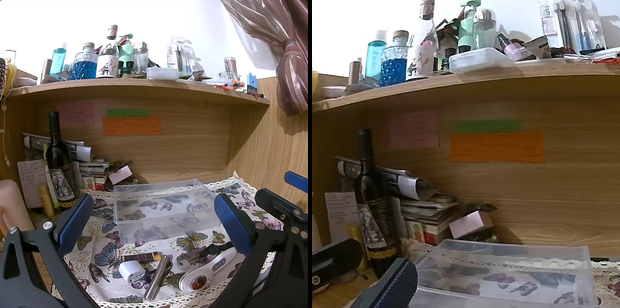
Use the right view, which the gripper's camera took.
Depth of point (397, 26) from the viewer?
639 millimeters.
Depth of point (400, 23) from the viewer?
635 millimeters.
Depth of point (365, 221) from the viewer?
442 millimeters.
